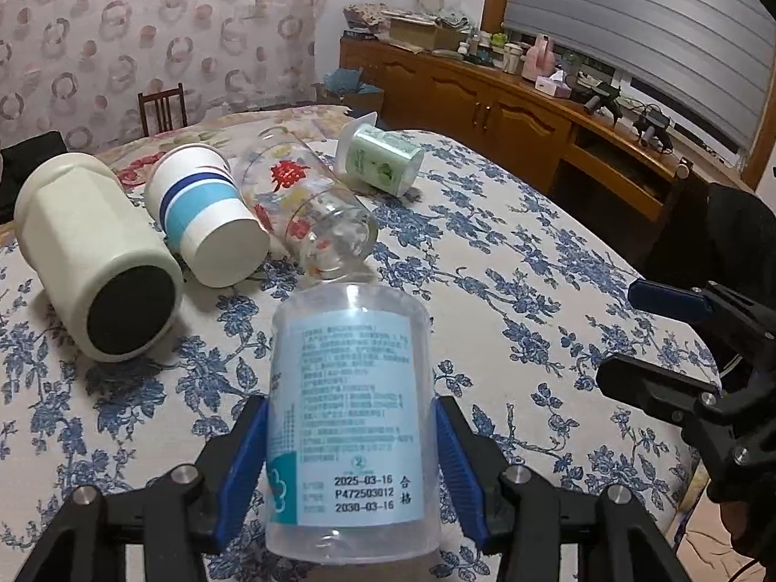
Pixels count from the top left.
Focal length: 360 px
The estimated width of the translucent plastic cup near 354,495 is 1.9 inches.
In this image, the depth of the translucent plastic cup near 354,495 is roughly 3.2 inches.
